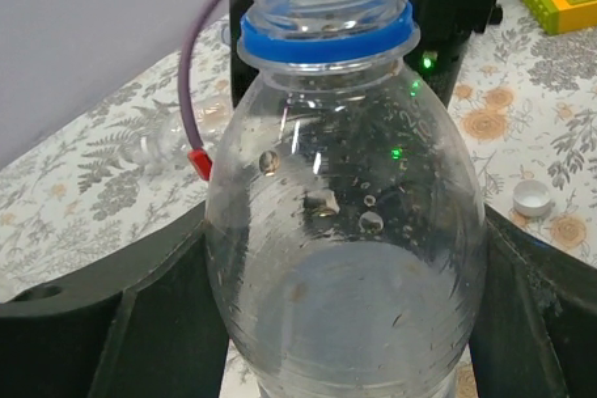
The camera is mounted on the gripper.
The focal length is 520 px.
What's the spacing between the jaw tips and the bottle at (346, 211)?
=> 64 mm
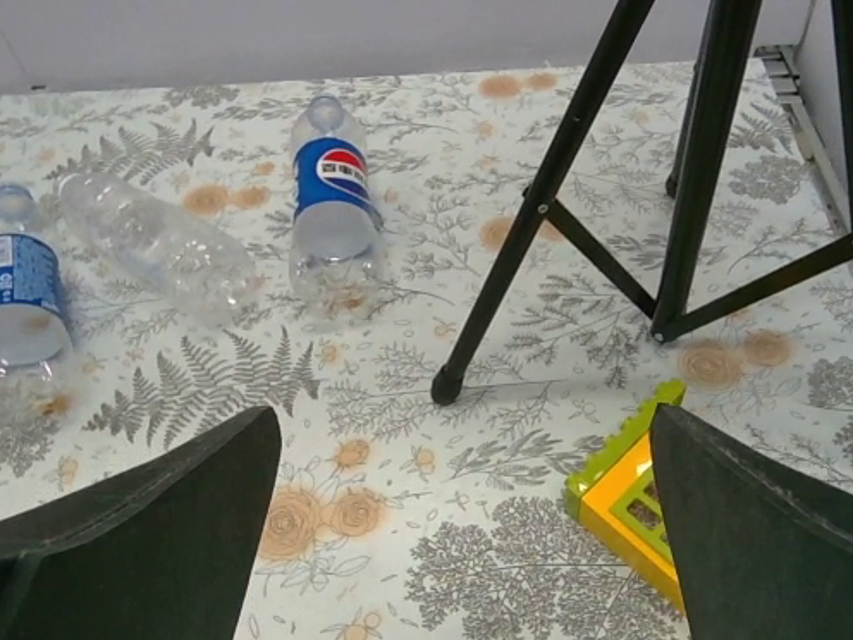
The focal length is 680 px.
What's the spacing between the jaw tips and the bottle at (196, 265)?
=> 435 mm
